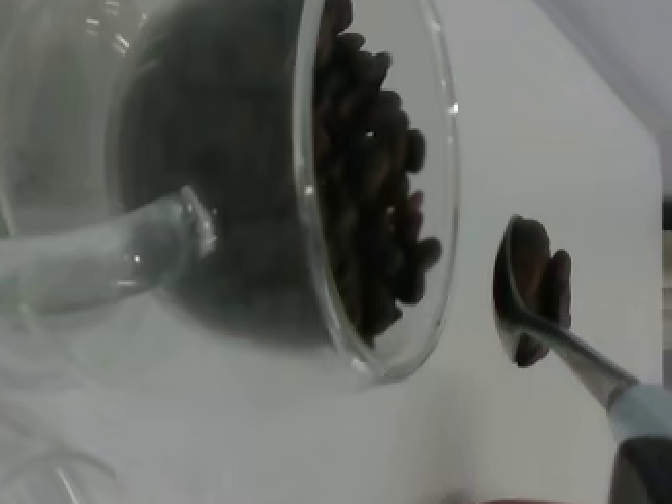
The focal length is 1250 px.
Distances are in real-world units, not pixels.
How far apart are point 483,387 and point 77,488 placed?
31.7cm

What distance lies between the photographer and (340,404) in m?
0.422

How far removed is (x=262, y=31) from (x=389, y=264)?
5.5cm

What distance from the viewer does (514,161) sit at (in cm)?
63.4

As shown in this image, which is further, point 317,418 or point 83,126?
point 317,418

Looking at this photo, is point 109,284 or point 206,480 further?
point 206,480

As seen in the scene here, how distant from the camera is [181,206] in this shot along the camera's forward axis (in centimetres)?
20.9

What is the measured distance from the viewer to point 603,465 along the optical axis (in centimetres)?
80.2

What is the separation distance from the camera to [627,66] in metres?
0.828

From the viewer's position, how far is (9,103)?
0.844ft

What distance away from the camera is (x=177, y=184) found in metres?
0.226

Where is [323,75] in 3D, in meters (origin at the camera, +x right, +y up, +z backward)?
(-0.002, 0.034, -0.244)

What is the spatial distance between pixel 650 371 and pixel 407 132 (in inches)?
30.39

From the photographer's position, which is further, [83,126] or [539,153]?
[539,153]

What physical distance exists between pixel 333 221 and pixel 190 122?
0.109 feet

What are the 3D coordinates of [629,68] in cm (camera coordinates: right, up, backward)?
(19.0, 11.9, -83.4)

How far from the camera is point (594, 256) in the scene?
2.648 ft

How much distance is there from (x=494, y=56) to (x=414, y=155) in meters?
0.346

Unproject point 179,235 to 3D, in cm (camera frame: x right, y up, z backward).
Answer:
(-2.6, 0.3, -20.7)

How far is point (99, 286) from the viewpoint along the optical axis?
0.650 ft

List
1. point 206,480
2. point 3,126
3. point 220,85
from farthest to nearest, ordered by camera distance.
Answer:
point 206,480, point 3,126, point 220,85

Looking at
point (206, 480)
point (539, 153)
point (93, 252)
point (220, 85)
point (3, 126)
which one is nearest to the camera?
point (93, 252)
